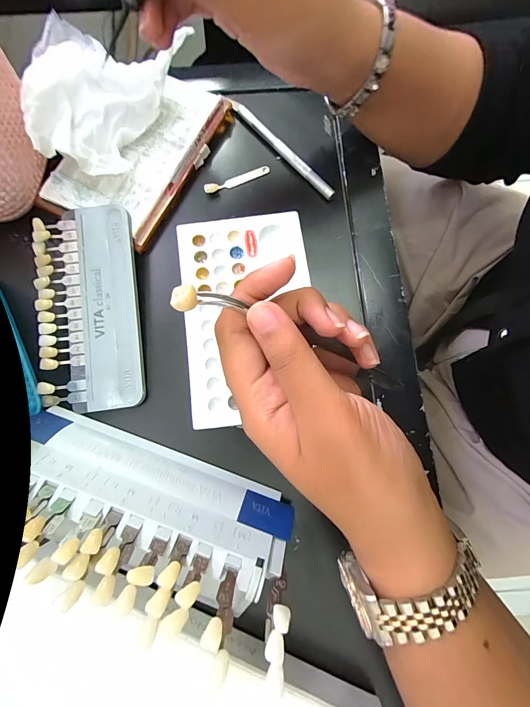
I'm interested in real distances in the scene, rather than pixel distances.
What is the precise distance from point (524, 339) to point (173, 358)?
0.775ft

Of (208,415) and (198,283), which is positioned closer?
(208,415)

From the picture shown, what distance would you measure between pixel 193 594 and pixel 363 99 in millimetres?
302

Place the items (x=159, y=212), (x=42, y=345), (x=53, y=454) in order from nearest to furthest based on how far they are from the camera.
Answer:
(x=53, y=454)
(x=42, y=345)
(x=159, y=212)

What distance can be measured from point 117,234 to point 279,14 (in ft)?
0.52

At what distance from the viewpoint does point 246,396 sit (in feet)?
0.41

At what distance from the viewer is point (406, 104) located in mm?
219

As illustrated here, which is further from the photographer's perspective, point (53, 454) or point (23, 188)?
point (23, 188)

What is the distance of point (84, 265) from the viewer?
22.3 centimetres

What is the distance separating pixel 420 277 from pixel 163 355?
289mm

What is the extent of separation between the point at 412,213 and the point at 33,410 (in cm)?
39.0

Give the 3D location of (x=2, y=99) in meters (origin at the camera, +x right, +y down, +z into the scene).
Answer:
(-0.172, -0.167, 0.205)

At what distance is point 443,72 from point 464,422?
0.986 ft

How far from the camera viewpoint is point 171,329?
24.8 centimetres

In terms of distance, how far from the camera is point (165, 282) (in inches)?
9.90

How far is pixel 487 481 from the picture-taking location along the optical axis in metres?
0.30

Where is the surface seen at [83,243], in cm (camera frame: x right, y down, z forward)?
(-13.0, -7.9, 22.4)

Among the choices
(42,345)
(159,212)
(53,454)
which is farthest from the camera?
(159,212)

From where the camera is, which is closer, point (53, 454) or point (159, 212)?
point (53, 454)

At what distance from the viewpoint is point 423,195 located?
33.7cm

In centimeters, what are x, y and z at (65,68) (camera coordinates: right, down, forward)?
(-14.6, -20.9, 22.9)

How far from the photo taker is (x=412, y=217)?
1.119 ft

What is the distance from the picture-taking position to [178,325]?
0.25 m
